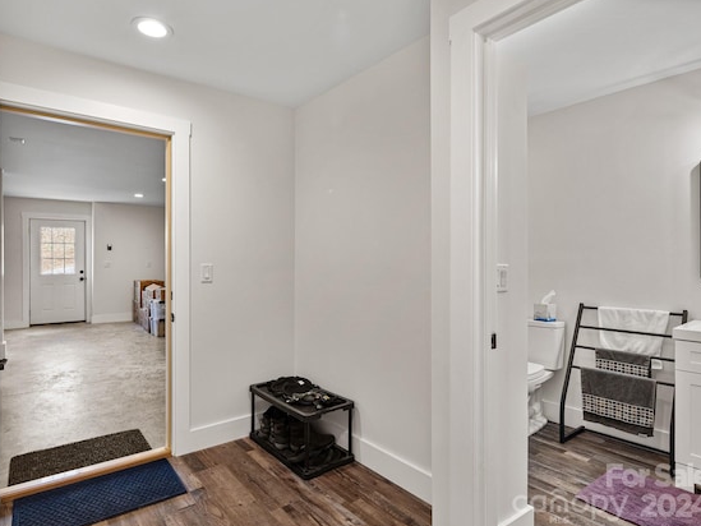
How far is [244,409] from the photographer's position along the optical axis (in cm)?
292

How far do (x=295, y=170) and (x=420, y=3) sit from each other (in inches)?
60.0

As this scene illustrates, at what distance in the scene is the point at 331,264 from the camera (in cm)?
285

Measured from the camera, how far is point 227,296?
2843 mm

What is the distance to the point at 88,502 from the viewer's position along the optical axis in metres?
2.09

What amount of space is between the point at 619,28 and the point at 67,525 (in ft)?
11.9

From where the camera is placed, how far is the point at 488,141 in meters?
1.61

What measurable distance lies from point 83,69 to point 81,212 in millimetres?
6964

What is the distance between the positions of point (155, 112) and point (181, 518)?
2.26 m

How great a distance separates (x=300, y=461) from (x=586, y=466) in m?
1.75

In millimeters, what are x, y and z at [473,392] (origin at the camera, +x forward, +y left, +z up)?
(1582, -454, -483)

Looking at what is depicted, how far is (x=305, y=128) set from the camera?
3.06 metres

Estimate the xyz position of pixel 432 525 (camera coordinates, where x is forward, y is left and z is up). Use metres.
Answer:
(1.88, -0.36, -1.17)

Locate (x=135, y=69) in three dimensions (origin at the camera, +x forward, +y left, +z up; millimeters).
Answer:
(2458, 1288, 1159)

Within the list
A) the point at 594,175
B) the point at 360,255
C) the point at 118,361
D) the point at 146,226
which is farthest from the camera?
the point at 146,226

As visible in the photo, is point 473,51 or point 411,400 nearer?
point 473,51

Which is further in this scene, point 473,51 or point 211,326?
point 211,326

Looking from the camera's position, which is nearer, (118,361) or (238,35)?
(238,35)

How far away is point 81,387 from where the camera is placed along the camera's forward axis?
409 cm

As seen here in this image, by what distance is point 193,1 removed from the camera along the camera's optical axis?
185cm

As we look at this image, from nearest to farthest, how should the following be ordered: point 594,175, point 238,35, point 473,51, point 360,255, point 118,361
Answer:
point 473,51, point 238,35, point 360,255, point 594,175, point 118,361

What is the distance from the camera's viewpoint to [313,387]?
289 cm

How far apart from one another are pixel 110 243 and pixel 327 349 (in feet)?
23.7
